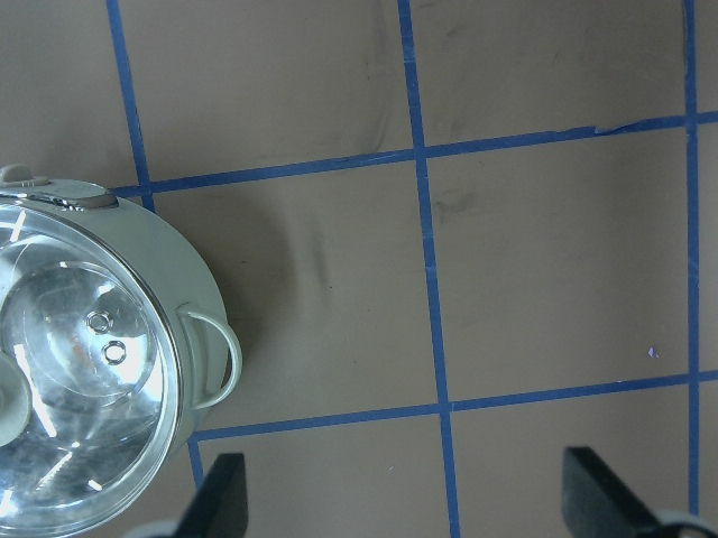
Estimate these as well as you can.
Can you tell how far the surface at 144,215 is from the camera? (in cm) 40.3 cm.
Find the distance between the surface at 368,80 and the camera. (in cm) 44.0 cm.
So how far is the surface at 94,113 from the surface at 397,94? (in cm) 26.0 cm.
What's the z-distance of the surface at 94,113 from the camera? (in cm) 44.4 cm.
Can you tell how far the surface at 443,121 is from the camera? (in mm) 446 mm.
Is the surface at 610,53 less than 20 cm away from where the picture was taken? No.
